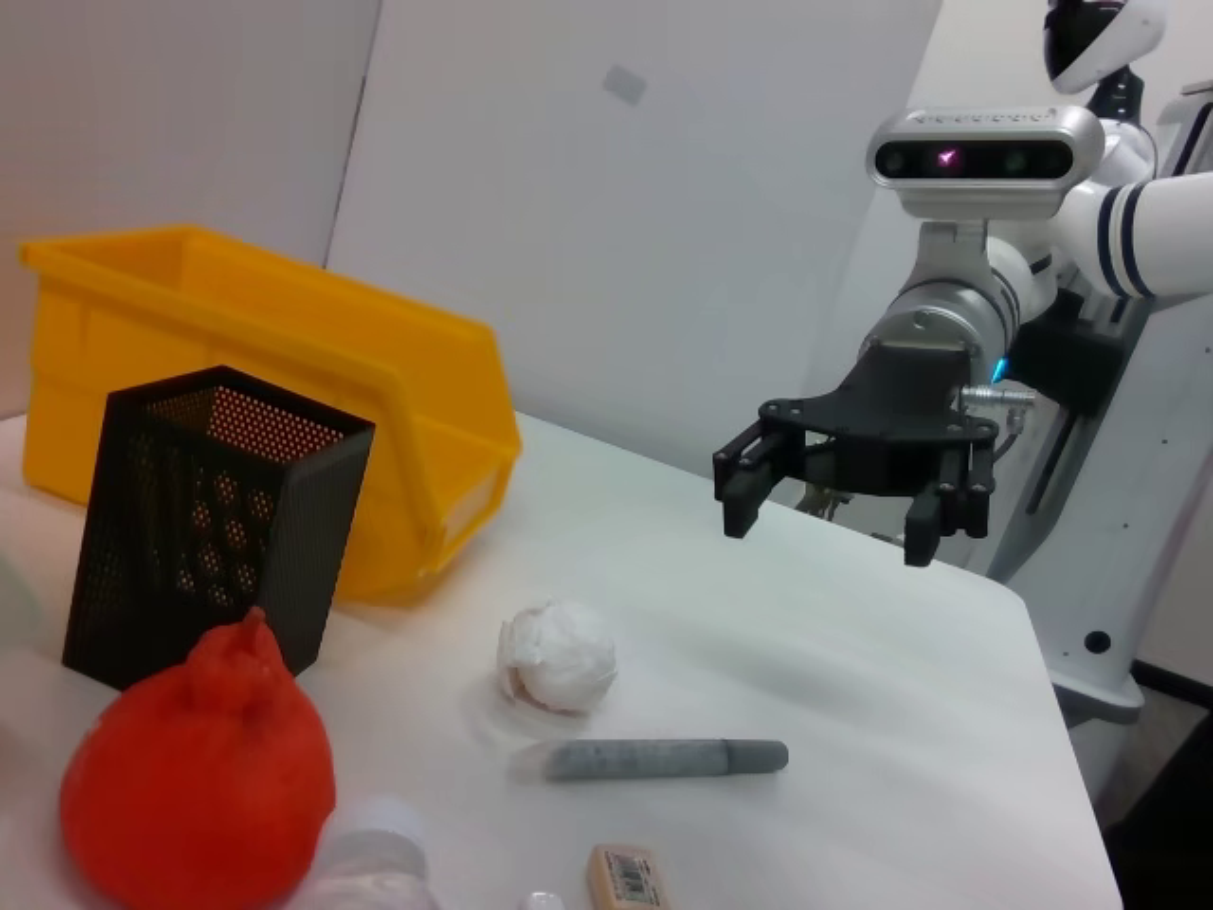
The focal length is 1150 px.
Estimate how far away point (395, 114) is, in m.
0.907
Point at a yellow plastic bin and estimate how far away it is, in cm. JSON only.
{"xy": [148, 304], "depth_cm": 50.7}
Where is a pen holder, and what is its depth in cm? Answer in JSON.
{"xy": [224, 474], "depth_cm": 39.5}
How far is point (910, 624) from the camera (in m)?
0.722
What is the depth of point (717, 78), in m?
0.853
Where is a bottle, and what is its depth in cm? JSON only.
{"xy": [368, 867], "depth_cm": 37.8}
